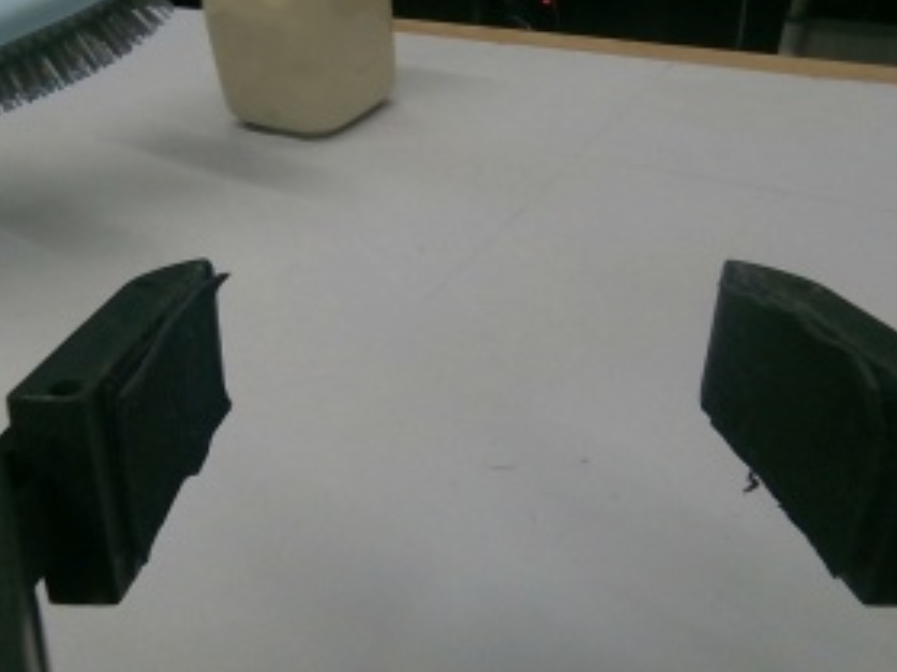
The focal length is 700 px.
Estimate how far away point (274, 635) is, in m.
0.150
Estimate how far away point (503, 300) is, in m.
0.242
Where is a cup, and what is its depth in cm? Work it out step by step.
Pixel: (294, 11)
Endpoints: (208, 26), (390, 7)
Span in pixels = sqrt((390 - 208)^2 + (26 - 7)^2) = 183 px
Physical span ≈ 9.5 cm
Distance = focal length * physical span / span in pixels = 700 * 9.5 / 183 = 36.3 cm
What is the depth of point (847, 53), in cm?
145.9
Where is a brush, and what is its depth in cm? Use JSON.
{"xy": [1, 4], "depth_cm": 24.4}
